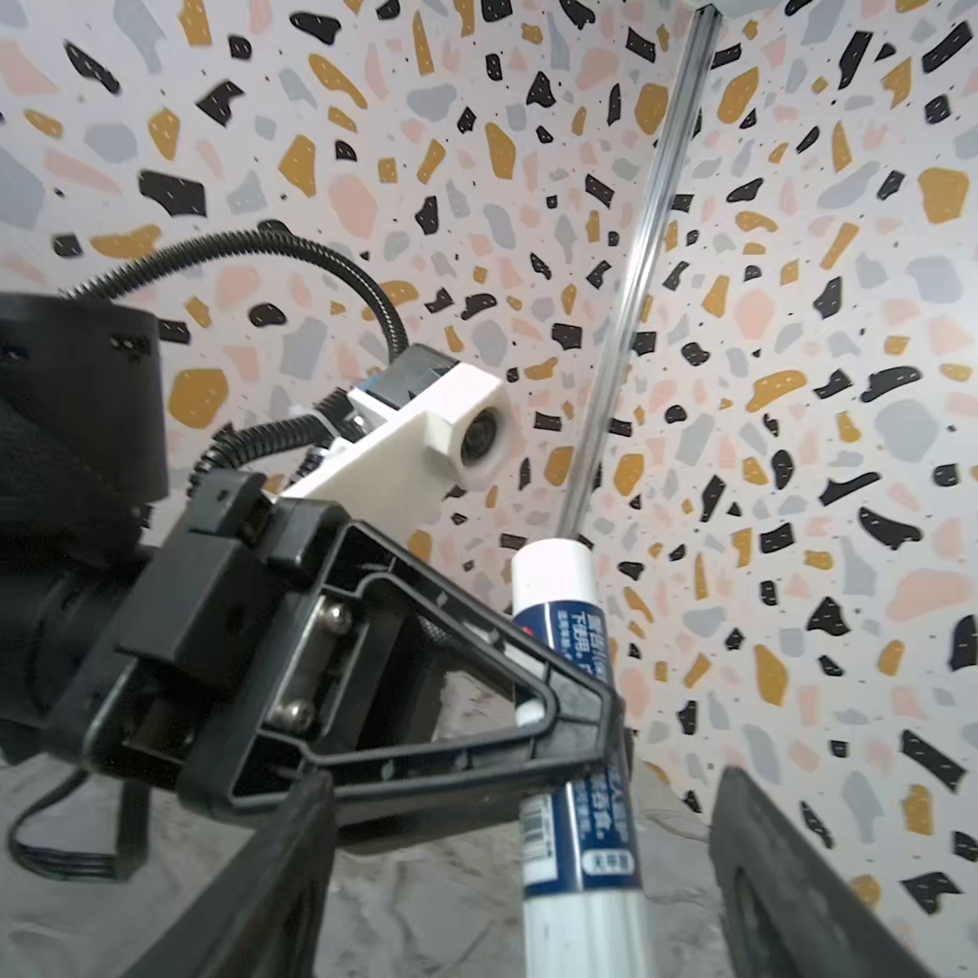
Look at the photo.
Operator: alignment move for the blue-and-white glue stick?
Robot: right: 0.5 in and down: 1.0 in
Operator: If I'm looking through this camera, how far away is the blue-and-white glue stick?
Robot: 4.1 in
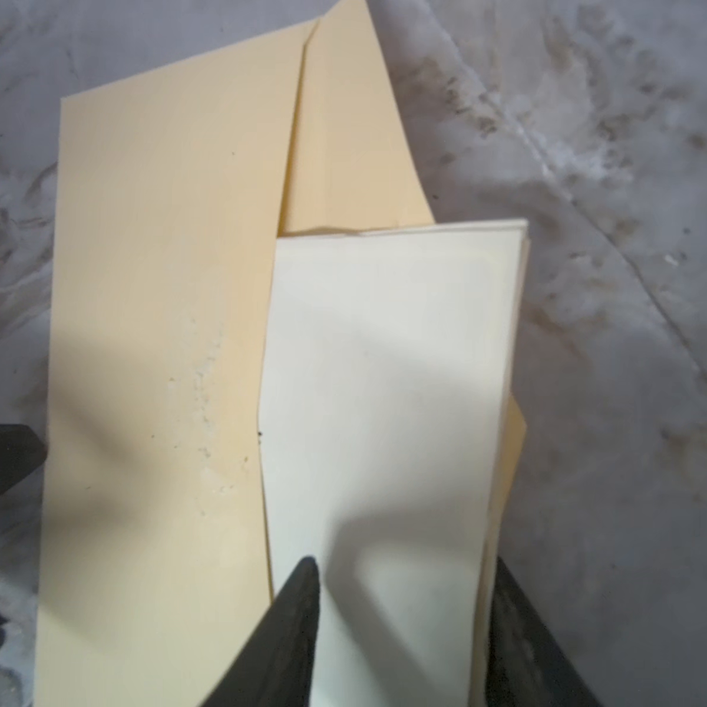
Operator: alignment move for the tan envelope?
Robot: left: 2.0 in and up: 3.3 in
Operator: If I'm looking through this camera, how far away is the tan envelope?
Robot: 4.9 in
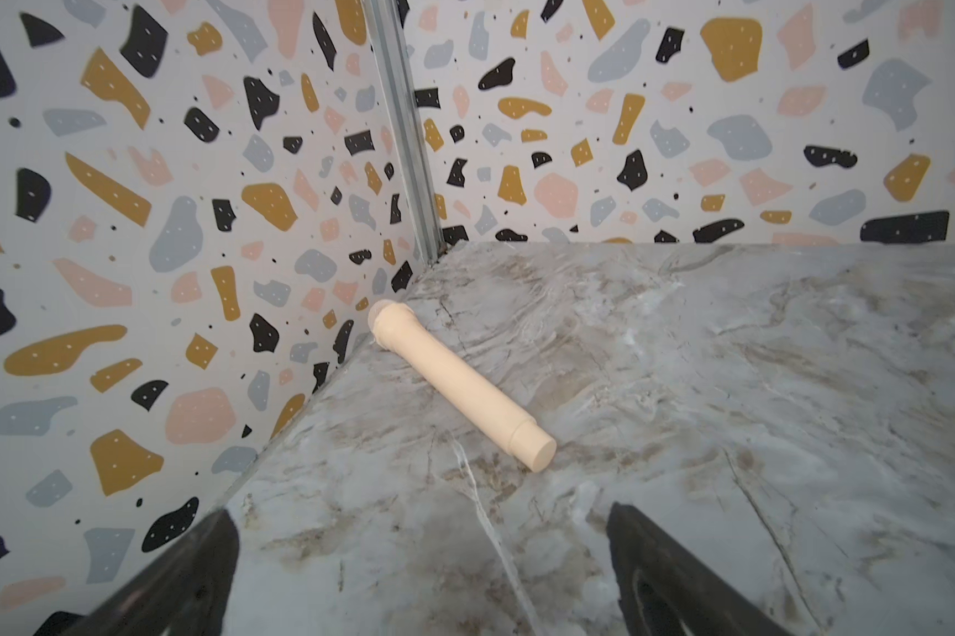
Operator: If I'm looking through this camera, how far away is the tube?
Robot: 10.6 in
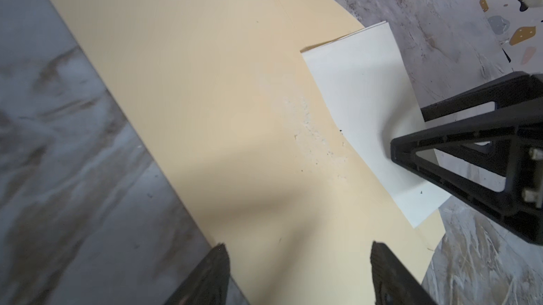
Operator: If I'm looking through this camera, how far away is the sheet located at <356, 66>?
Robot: 6.6 in
